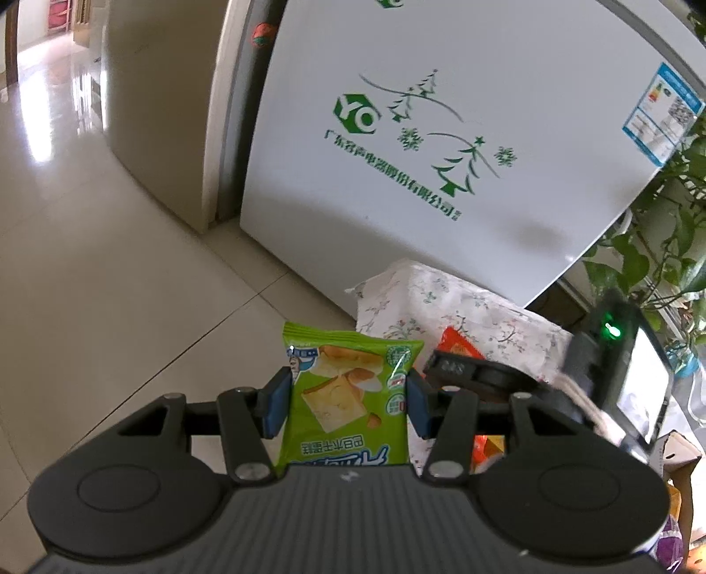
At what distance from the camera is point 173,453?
2.39 inches

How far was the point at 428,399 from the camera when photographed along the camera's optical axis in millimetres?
105

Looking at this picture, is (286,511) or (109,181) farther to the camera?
(109,181)

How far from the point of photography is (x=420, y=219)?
0.44m

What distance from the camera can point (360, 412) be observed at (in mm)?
122

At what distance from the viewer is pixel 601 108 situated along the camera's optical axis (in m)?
0.22

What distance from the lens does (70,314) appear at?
0.46 m

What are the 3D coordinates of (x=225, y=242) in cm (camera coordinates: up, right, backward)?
(11.9, -27.2, -67.8)

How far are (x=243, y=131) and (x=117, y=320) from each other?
0.42 meters

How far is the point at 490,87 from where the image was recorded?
283 millimetres

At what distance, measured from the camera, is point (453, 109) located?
12.68 inches

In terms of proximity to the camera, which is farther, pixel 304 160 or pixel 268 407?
pixel 304 160

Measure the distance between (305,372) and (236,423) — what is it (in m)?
0.05

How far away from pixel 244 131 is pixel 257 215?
172mm

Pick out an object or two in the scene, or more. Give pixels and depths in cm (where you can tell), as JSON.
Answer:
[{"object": "red packet", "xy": [459, 347]}, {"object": "green cracker packet", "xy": [349, 389], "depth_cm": 12.6}, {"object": "white freezer", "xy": [441, 133], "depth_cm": 34.7}]

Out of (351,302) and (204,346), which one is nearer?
(204,346)

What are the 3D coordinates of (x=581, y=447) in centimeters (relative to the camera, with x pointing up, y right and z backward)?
(-3.6, 5.5, -5.8)

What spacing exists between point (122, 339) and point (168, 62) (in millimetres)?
507
